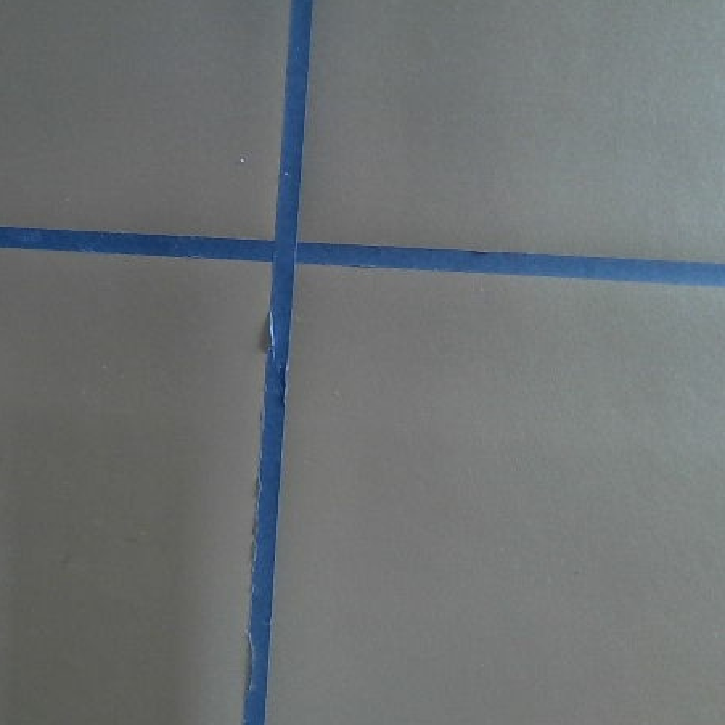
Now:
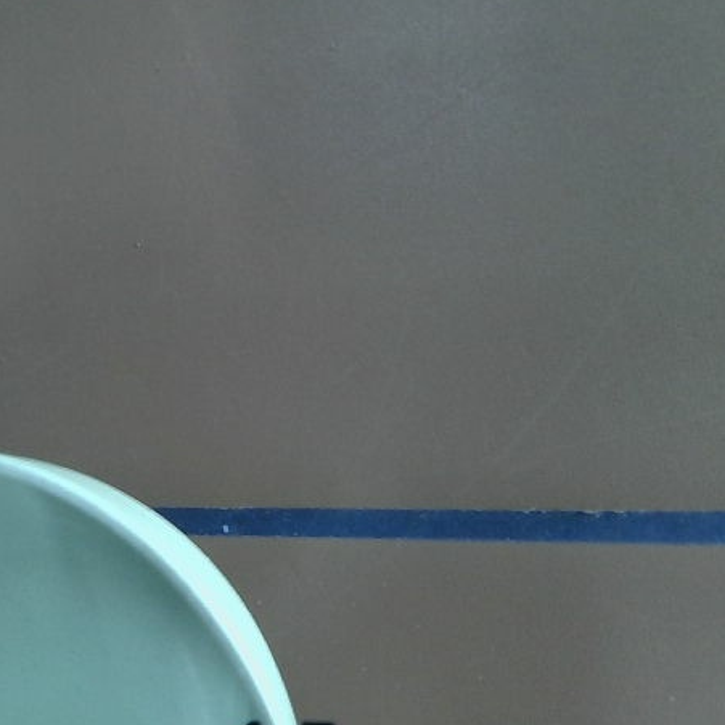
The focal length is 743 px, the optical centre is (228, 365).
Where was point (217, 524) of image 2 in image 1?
out of view
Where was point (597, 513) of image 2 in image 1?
out of view
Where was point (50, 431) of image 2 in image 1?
out of view
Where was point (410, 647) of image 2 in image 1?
out of view
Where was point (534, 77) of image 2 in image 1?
out of view
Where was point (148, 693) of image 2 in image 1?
out of view
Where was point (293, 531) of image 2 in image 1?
out of view
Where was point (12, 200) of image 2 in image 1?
out of view
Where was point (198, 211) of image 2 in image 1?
out of view
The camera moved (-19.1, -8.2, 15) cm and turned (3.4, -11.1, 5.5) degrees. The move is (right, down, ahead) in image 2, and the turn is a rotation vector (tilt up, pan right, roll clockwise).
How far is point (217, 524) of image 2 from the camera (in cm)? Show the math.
Same point in image 1: out of view, so can't triangulate
Depth by eye ≈ 26.4 cm
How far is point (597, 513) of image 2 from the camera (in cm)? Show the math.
Same point in image 1: out of view, so can't triangulate
Depth by eye ≈ 23.3 cm
